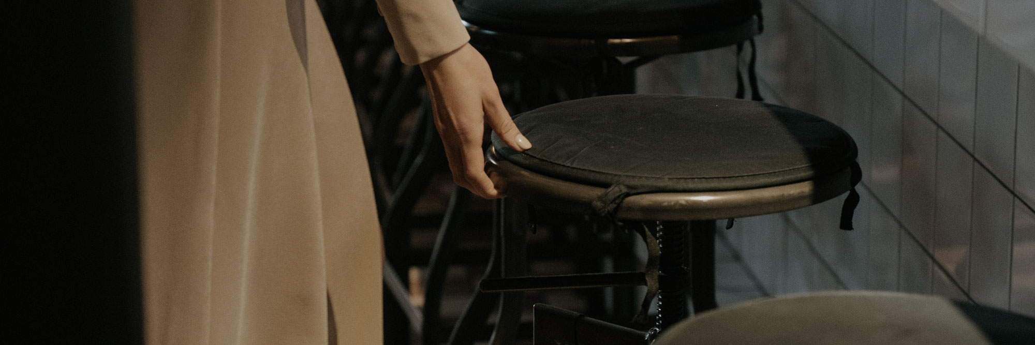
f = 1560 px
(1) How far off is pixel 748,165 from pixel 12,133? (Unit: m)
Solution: 0.65 metres.
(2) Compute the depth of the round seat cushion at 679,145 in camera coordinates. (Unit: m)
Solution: 1.51 metres.
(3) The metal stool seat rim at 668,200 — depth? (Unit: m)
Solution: 1.43 metres.
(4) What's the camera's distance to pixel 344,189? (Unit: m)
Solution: 1.66 metres.
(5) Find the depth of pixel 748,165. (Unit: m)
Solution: 1.45 metres.
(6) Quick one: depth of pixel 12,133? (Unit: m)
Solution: 1.27 metres.
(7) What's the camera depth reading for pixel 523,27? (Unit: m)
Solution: 1.97 metres.
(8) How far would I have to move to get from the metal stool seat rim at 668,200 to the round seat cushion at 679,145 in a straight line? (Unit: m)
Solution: 0.09 metres.
